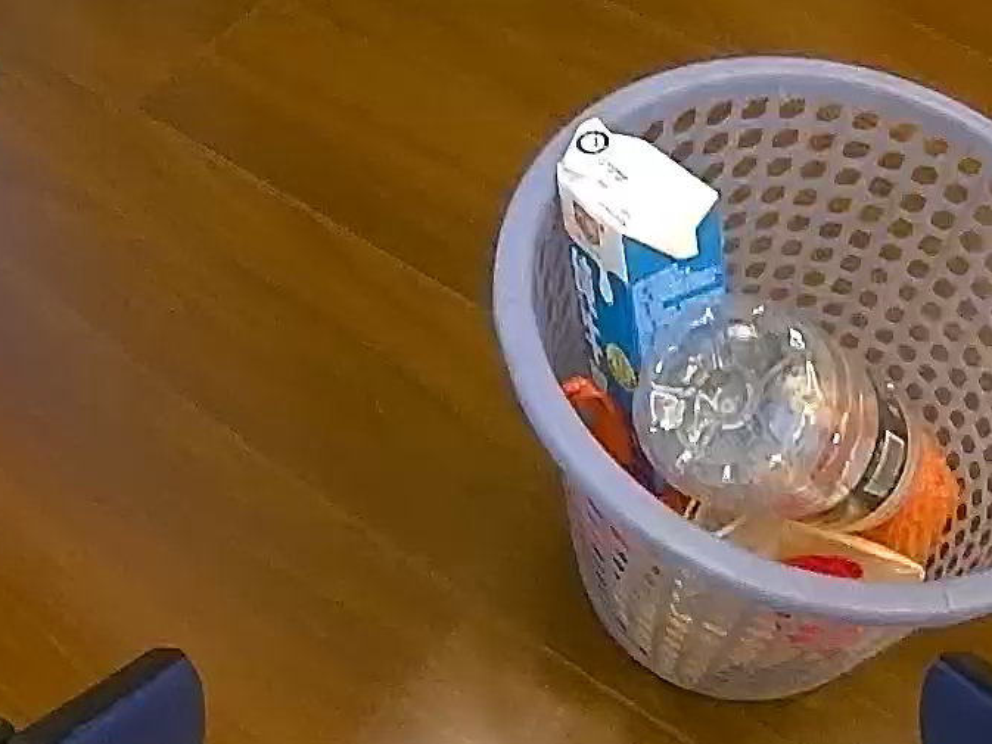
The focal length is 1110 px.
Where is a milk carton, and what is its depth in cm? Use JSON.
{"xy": [646, 226], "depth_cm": 34.6}
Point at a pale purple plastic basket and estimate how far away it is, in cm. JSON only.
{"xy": [874, 205], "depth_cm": 45.7}
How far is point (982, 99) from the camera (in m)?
0.76
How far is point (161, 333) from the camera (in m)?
0.59
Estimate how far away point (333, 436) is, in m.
0.57
